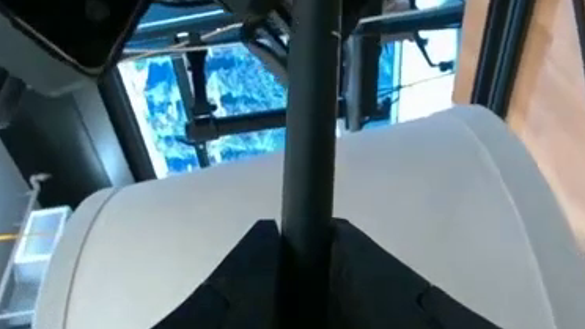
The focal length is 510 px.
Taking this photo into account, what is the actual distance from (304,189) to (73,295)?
141 mm

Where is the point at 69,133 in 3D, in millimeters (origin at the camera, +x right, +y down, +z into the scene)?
(-1884, -265, 4154)

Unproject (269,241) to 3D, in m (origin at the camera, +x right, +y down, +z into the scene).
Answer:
(-0.004, 0.014, 0.091)

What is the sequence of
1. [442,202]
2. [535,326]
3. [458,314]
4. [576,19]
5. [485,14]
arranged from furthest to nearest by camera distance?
[485,14]
[576,19]
[442,202]
[535,326]
[458,314]

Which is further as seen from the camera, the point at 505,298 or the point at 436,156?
the point at 436,156

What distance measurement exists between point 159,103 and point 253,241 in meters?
3.988

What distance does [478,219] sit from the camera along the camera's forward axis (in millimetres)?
194

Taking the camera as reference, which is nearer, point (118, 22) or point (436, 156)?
point (118, 22)

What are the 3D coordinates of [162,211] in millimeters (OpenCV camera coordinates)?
(-57, 21, 220)

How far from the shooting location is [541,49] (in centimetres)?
65.5

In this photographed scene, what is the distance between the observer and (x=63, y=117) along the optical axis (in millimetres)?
4068

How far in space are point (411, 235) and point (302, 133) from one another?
0.112 m

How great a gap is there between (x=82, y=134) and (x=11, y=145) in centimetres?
65.9

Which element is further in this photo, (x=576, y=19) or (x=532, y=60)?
(x=532, y=60)

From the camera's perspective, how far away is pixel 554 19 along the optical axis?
0.619 metres

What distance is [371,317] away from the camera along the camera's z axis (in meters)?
0.070

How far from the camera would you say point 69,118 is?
4080 millimetres

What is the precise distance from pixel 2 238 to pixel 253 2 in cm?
465.4

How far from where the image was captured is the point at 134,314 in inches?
7.30

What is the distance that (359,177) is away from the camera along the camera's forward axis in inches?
8.78

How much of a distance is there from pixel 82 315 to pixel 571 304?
17.0cm

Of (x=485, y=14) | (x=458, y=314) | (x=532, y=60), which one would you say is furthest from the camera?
(x=485, y=14)

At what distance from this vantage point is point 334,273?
8.6cm
